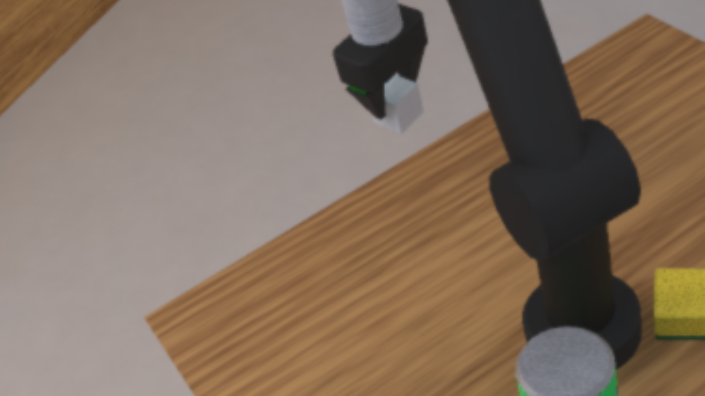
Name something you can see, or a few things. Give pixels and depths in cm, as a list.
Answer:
- can (568, 393): 66.1 cm

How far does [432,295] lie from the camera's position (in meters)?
0.917

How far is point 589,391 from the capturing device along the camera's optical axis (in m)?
0.657

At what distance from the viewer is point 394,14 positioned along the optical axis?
0.919m

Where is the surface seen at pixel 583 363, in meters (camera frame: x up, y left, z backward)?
(-0.121, -0.170, -0.677)

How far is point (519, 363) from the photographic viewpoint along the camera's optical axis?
694mm

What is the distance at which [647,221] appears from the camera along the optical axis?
2.997ft

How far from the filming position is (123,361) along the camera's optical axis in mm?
2317

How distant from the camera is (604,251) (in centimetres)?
73.6

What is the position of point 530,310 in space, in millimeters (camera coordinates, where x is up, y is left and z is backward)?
(-99, -158, -825)

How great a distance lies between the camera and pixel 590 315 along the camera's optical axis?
77.1 cm
